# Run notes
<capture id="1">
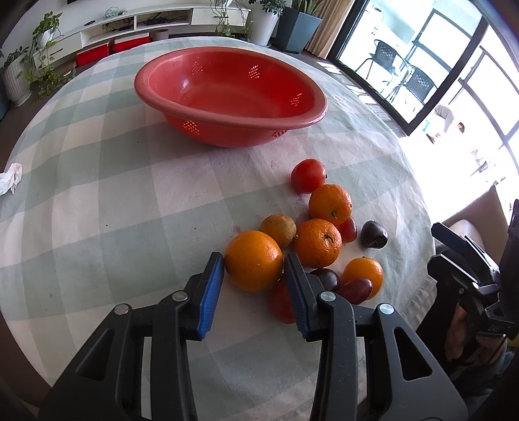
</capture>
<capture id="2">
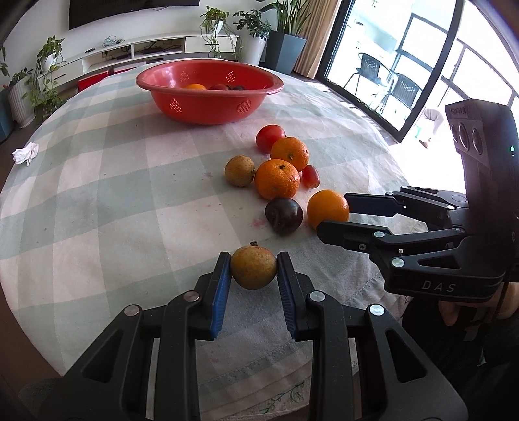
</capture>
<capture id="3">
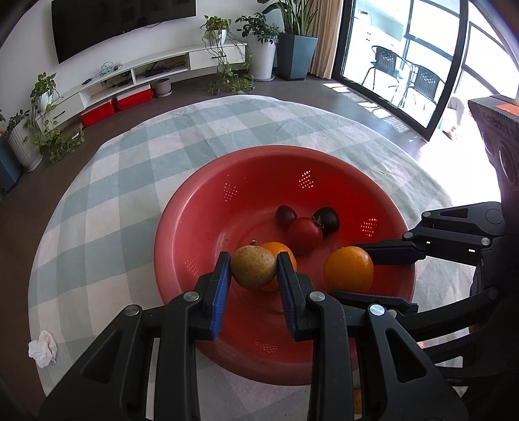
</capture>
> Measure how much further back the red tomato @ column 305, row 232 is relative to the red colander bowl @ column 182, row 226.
1.0 inches
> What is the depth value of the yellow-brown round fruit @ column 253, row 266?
4.1 inches
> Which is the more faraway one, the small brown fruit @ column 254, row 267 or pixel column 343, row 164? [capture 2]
pixel column 343, row 164
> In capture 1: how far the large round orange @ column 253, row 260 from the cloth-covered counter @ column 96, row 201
5.4 inches
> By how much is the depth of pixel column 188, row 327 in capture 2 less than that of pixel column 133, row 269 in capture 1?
2.3 inches
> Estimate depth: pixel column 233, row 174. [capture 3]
7.1 inches
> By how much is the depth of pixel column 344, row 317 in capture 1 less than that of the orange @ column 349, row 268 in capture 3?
2.0 inches
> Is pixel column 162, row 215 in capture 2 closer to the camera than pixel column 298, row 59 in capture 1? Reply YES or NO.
YES
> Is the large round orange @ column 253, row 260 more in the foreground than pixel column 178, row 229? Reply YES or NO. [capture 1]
YES
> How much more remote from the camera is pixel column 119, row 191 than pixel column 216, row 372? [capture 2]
2.6 inches
